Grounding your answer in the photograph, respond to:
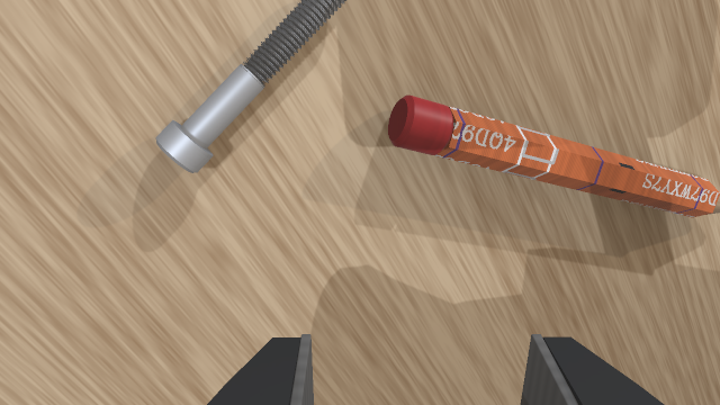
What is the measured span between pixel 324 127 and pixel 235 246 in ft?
0.100

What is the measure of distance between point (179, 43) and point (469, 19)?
0.058 m

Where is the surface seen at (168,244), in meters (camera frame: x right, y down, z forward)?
(-0.038, 0.008, 0.100)

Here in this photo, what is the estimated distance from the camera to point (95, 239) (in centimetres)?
9.5

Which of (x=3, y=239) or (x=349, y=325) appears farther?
(x=349, y=325)

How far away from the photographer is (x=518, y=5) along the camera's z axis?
110 millimetres

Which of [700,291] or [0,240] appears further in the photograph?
[700,291]

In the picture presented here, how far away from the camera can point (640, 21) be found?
0.120 m

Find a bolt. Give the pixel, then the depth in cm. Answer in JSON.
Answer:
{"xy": [242, 86], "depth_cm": 8.9}

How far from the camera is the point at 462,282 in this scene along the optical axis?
0.124 metres

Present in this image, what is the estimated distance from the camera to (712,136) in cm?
13.7

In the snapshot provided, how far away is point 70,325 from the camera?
9.8 centimetres

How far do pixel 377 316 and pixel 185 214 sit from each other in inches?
1.94

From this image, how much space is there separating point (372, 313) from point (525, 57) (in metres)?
0.067

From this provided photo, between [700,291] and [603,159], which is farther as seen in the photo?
[700,291]

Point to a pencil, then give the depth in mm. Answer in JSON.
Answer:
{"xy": [546, 158], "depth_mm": 110}

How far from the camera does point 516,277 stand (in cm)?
12.9

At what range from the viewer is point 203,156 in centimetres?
9.0

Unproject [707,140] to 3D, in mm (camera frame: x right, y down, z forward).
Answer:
(93, -17, 137)
